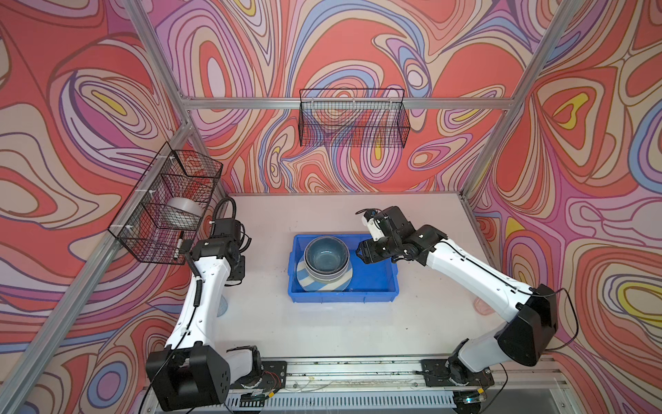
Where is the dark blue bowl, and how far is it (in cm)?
(327, 259), 88.9 cm
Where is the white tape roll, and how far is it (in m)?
(177, 212), 0.710 m
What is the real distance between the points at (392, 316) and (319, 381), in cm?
31.0
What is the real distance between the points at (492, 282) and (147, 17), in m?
1.121
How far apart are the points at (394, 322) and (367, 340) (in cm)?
11.6
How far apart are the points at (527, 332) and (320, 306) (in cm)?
60.6
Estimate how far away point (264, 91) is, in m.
0.916
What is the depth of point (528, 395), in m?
0.726
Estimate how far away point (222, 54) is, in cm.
82.3
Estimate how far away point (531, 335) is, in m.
0.413
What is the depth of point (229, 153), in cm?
109.9
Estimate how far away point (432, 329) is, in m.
0.832
